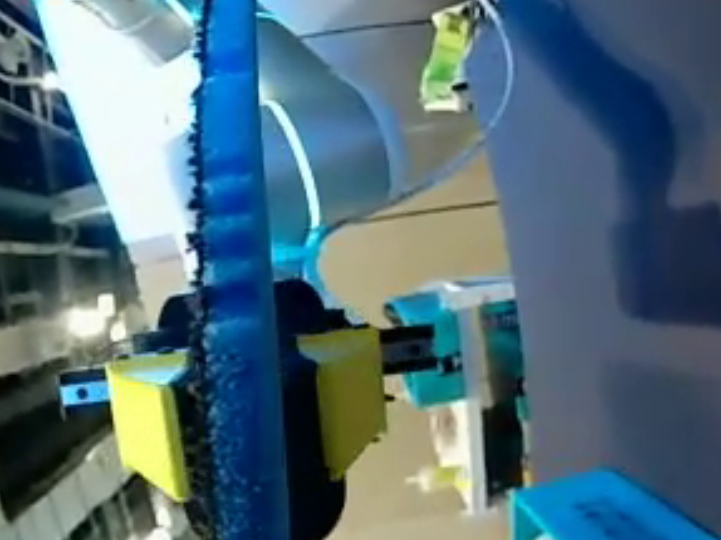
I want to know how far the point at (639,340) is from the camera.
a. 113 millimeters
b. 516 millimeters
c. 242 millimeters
b
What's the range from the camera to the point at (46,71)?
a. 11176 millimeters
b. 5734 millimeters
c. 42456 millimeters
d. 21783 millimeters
b
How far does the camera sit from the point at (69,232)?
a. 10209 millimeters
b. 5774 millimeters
b
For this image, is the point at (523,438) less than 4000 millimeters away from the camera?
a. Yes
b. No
a
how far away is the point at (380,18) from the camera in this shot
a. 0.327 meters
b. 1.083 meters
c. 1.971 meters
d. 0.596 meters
c
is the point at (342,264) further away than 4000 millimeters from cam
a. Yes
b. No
b
